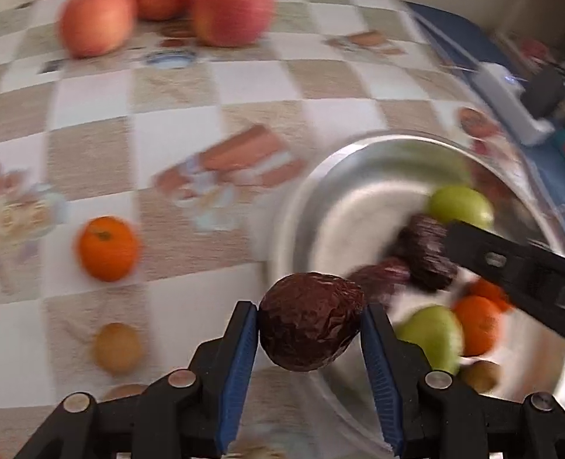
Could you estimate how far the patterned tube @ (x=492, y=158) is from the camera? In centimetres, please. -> not in this picture
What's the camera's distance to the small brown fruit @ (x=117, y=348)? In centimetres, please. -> ~15.2 cm
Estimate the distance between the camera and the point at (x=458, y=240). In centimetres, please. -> ~14.4 cm
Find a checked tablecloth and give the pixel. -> (x=194, y=86)
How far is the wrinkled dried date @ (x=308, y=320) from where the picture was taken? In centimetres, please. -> ~10.8 cm
